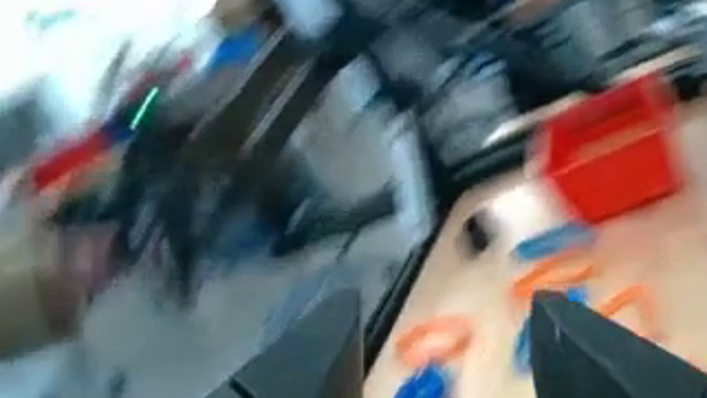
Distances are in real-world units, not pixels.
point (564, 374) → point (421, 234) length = 66.5cm
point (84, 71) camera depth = 365.7cm
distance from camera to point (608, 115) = 66.1cm
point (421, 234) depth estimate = 75.4cm
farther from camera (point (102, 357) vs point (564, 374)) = point (102, 357)
